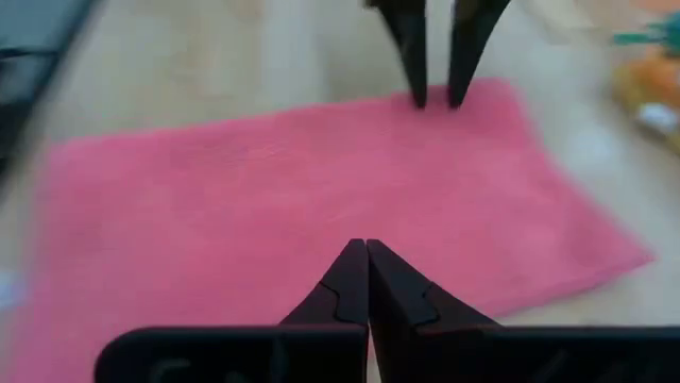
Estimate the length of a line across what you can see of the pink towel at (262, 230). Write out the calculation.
Real size ~ 30.0 cm
Endpoints: (33, 269), (565, 180)
Size in pixels = sqrt((565 - 33)**2 + (269 - 180)**2) = 539 px
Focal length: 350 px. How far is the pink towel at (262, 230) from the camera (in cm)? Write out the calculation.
Distance = focal length * real size / size in pixels = 350 * 30.0 / 539 = 19.5 cm
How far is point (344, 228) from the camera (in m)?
0.19
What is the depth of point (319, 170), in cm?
21.2
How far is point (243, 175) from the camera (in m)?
0.21
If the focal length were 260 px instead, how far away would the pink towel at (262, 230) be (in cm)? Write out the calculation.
Distance = focal length * real size / size in pixels = 260 * 30.0 / 539 = 14.5 cm
